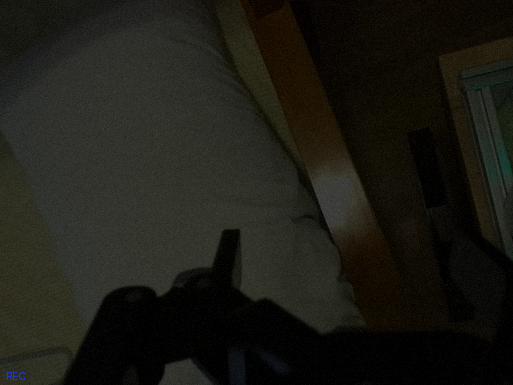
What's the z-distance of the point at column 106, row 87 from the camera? Roughly 58.8 centimeters.
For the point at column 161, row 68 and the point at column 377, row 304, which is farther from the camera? The point at column 161, row 68.
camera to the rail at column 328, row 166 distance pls Roughly 53.7 centimeters.
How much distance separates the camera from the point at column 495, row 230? Roughly 61.4 centimeters.
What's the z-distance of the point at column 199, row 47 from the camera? Roughly 61.7 centimeters.
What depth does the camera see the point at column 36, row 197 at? Roughly 58.5 centimeters.
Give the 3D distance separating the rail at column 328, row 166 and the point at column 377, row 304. Roughly 19.8 centimeters.
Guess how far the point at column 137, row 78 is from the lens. Roughly 59.5 centimeters.
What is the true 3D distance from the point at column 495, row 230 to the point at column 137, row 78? Roughly 60.8 centimeters.
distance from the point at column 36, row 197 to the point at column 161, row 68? Roughly 26.2 centimeters.
